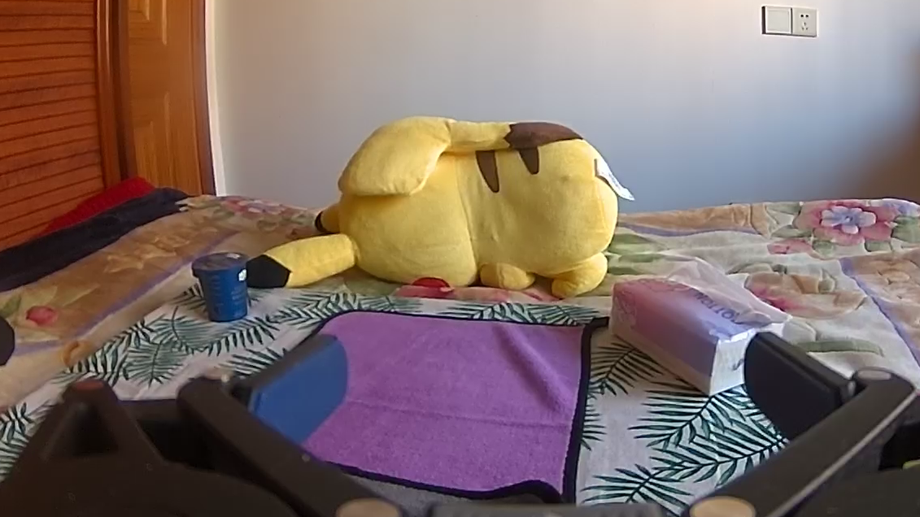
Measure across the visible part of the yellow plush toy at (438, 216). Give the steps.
Real size ≈ 21.2 cm
Edge pixels: (437, 278), (442, 119)
Size in the image = √((442 - 437)² + (278 - 119)²) = 159 px
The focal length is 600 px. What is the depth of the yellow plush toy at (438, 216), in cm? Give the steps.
Depth = focal length · real size / size in the image = 600 · 21.2 / 159 = 80.0 cm
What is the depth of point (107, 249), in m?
0.721
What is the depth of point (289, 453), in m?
0.066
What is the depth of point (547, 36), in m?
1.706
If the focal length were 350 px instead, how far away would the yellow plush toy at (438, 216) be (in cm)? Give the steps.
Depth = focal length · real size / size in the image = 350 · 21.2 / 159 = 46.7 cm
